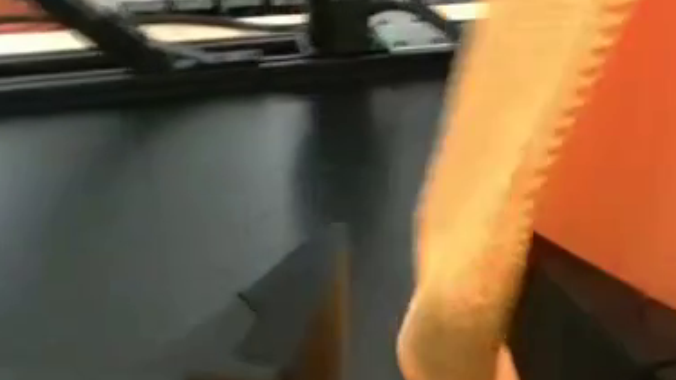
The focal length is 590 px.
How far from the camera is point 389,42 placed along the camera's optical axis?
431 millimetres

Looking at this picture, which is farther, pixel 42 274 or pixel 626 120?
pixel 42 274

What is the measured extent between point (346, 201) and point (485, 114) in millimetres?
215

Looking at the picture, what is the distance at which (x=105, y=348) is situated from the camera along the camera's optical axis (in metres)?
0.224

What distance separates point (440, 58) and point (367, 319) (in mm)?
256

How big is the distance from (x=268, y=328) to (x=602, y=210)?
5.5 centimetres

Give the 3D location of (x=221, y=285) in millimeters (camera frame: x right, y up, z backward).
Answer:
(-48, -39, -251)

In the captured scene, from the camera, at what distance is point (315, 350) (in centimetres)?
7.5

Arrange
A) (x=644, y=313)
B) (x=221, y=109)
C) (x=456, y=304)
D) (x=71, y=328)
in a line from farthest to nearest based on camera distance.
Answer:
1. (x=221, y=109)
2. (x=71, y=328)
3. (x=456, y=304)
4. (x=644, y=313)

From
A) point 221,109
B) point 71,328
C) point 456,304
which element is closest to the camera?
point 456,304

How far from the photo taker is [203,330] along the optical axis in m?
0.069

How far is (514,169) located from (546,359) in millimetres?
27

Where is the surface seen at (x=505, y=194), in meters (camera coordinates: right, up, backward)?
(0.024, -0.001, -0.083)

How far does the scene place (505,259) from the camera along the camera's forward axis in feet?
0.285

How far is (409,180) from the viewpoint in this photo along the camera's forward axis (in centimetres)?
31.4

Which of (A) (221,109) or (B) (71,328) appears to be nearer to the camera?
(B) (71,328)

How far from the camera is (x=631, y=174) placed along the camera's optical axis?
0.086m

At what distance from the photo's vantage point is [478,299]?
0.293 feet

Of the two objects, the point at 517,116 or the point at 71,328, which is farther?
the point at 71,328

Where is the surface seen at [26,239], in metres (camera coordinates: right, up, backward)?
(-0.144, -0.022, -0.278)

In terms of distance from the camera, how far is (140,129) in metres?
0.368

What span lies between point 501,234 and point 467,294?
1.1 centimetres

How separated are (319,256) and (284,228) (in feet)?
0.632
